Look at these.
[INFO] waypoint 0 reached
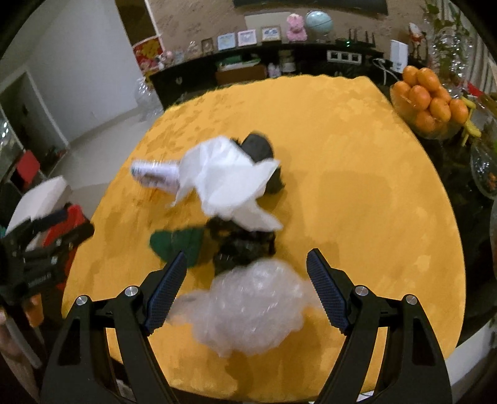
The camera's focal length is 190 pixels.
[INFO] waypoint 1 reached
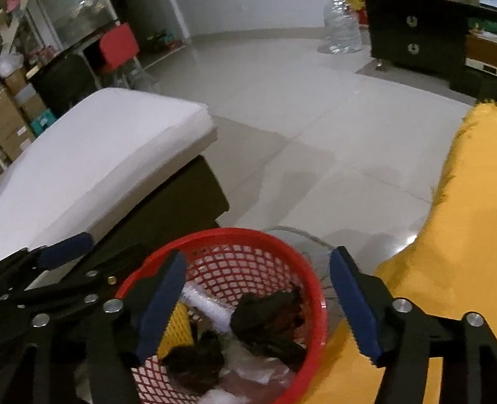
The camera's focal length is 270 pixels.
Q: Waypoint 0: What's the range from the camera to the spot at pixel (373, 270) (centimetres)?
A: 14.7 centimetres
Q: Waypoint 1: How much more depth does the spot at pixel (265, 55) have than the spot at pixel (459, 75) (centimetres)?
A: 95.3 centimetres
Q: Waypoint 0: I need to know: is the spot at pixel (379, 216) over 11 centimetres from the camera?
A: yes
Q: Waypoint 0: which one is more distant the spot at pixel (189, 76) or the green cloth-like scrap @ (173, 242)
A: the spot at pixel (189, 76)
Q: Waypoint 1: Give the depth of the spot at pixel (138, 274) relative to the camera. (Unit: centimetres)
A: 26.6 centimetres
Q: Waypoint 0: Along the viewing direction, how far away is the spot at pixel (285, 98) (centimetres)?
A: 39.0 centimetres
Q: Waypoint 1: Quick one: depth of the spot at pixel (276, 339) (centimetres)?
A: 20.5 centimetres
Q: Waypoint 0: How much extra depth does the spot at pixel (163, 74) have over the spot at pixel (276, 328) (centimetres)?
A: 97.2 centimetres
